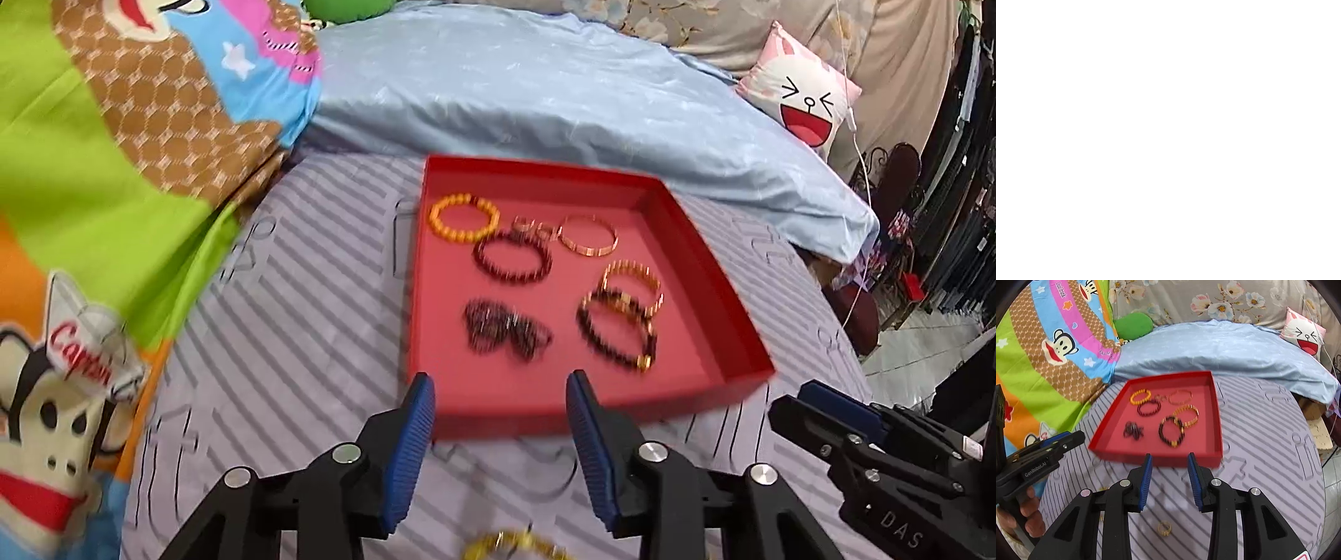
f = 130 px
Query: Find the depth of the spot at <1110, 358>.
Result: 571mm
Query: how far is the spot at <1218, 428> from the spot at <1110, 358> in real life
Result: 624mm
Query: Where along the depth axis is the spot at <1252, 508>, counting from the camera?
Result: 52mm
Query: Quick one: depth of the spot at <1167, 488>?
Result: 197mm
Query: hey which is further back, the spot at <1180, 435> or the spot at <1200, 317>
Result: The spot at <1200, 317>
